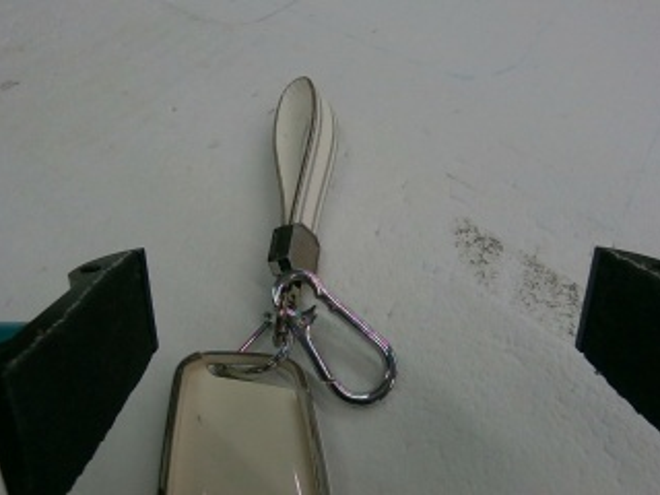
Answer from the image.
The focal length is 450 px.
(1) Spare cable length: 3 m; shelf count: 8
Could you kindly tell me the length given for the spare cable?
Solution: The spare cable's length is given as 3 m.
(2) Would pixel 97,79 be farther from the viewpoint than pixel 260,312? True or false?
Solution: true
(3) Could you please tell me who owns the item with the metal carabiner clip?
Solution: Sorry, the photo can't show that.
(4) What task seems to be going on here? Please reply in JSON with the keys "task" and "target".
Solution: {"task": "reaching to pick up an object", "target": "cream key fob with a strap and carabiner"}
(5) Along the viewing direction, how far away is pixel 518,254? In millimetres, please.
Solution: 165
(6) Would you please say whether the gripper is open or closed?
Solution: The gripper is open.
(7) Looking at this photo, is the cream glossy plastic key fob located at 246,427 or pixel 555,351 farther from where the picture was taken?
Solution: pixel 555,351
